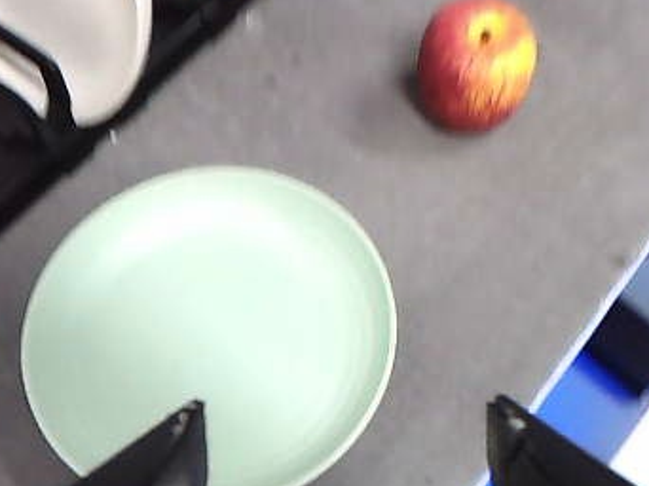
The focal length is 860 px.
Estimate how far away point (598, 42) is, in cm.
58.5
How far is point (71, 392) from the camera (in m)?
0.462
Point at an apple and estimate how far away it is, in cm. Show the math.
Position in the image: (479, 42)
Endpoints: (418, 62), (536, 62)
Span in pixels = 536 − 418 = 118 px
Actual span ≈ 7.0 cm
Depth = focal length × actual span / span in pixels = 860 × 7.0 / 118 = 51.0 cm
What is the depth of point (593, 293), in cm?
49.6
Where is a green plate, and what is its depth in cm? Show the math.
Position in the image: (230, 289)
Endpoints: (41, 278), (382, 389)
Span in pixels = √((382 − 41)² + (389 − 278)²) = 359 px
Actual span ≈ 19.8 cm
Depth = focal length × actual span / span in pixels = 860 × 19.8 / 359 = 47.4 cm
